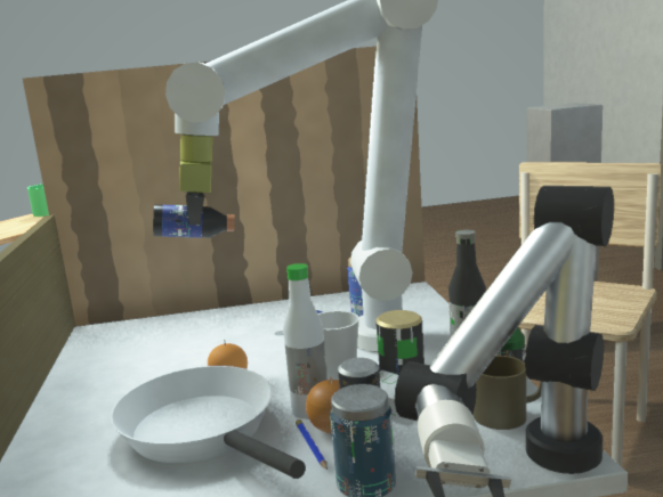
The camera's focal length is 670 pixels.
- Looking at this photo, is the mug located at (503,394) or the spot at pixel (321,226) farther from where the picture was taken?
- The spot at pixel (321,226)
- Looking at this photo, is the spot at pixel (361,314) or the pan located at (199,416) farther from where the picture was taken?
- The spot at pixel (361,314)
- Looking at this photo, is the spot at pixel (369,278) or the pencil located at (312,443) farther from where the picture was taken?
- The spot at pixel (369,278)
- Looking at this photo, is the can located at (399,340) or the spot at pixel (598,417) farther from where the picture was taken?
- The spot at pixel (598,417)
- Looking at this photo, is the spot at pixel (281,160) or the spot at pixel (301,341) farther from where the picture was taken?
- The spot at pixel (281,160)
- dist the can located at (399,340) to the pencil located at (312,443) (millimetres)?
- 226 mm
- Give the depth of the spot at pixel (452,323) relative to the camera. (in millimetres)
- 1120 mm
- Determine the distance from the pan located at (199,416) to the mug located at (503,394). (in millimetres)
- 456 mm
